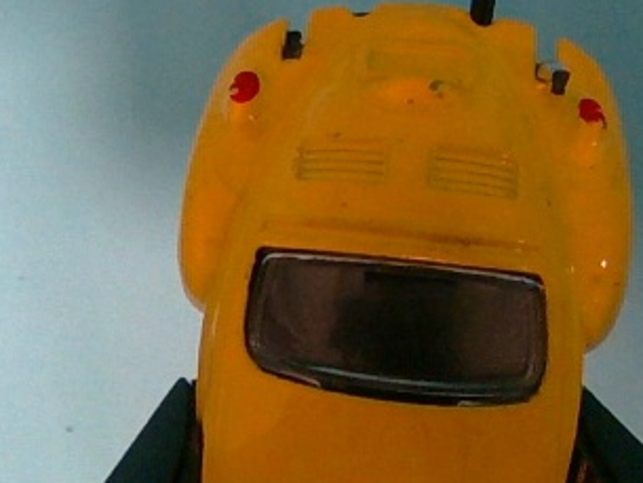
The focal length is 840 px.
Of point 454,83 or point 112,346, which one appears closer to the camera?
point 454,83

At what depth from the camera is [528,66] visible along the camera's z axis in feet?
0.28

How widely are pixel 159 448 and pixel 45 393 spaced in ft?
0.31

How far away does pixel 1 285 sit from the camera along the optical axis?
0.16 meters

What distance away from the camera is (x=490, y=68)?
0.08m

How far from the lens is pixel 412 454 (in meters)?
0.08

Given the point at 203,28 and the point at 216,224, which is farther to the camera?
the point at 203,28

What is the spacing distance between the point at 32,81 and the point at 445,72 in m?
0.09

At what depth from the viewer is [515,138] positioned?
0.08m

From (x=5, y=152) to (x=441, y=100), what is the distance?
3.90 inches

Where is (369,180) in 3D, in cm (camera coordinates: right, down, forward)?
(0.4, -0.6, 7.8)

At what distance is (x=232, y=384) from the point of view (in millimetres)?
77

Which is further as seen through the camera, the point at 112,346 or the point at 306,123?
the point at 112,346

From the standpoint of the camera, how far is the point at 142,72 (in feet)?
0.47

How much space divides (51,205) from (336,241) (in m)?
0.09

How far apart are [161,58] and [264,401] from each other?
8.4 cm

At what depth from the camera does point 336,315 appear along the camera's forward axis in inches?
3.01

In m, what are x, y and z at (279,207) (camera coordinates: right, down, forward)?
(-0.004, -0.003, 0.078)

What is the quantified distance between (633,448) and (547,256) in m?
0.02

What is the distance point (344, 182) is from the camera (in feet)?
0.26

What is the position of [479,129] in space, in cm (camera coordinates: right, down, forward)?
(1.5, -1.1, 7.9)
